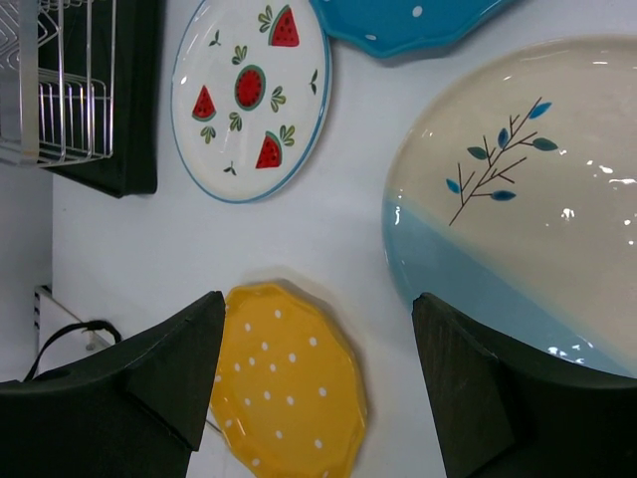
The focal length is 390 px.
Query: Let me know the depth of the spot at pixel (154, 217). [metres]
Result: About 0.487 metres
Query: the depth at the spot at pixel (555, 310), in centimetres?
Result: About 23.1 centimetres
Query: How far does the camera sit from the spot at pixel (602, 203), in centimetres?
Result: About 21.5 centimetres
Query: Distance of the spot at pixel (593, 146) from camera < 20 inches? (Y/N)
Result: Y
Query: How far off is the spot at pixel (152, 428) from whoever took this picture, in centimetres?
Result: About 8.6 centimetres
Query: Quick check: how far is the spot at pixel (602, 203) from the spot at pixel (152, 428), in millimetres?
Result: About 239 millimetres
